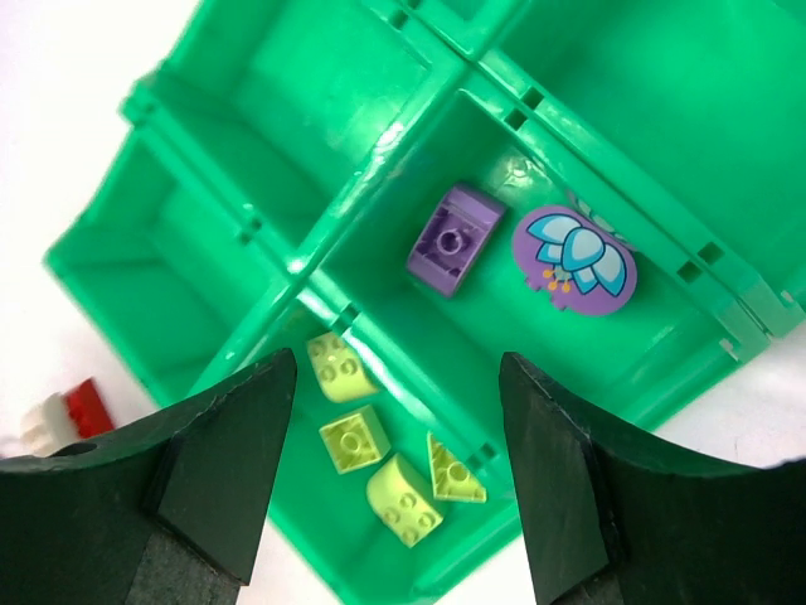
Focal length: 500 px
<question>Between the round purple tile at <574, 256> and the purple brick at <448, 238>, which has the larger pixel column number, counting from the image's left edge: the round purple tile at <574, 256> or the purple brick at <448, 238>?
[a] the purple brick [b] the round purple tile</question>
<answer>b</answer>
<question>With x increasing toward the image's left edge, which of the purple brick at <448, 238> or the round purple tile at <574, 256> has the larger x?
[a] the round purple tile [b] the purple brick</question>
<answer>b</answer>
